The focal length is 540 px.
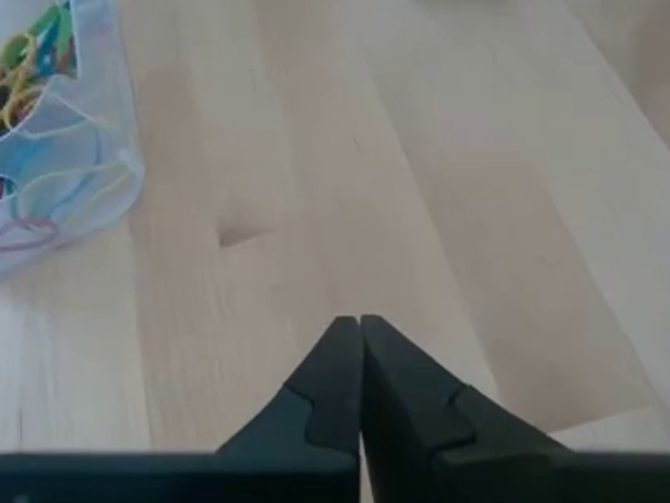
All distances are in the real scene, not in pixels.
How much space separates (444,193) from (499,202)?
23 millimetres

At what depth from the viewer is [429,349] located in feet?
0.684

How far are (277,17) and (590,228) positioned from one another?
201mm

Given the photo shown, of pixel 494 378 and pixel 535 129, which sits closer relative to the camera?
pixel 494 378

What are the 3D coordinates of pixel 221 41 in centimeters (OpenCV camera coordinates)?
(-6.5, -12.0, 30.9)

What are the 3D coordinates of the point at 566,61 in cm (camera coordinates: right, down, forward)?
(10.1, -8.3, 24.3)

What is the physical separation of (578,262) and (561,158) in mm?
45

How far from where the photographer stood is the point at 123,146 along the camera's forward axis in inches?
11.47

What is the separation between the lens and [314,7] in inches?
11.80

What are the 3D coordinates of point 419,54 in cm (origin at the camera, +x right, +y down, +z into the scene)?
(4.0, -9.5, 26.7)

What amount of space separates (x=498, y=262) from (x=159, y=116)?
19.8cm

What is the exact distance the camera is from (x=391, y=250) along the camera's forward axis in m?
0.229

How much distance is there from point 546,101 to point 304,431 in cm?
21.7

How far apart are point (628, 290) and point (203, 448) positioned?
0.171m

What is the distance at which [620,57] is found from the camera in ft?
0.776

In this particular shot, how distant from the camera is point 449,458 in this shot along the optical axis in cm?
5.8

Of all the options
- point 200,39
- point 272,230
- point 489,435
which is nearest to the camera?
point 489,435

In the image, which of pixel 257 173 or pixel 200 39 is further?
pixel 200 39

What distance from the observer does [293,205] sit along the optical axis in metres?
0.251

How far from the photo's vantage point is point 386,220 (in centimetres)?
23.5

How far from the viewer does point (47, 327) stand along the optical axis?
0.262 meters

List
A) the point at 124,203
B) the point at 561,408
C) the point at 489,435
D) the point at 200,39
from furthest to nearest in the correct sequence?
the point at 200,39 → the point at 124,203 → the point at 561,408 → the point at 489,435

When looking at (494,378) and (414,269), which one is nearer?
(494,378)
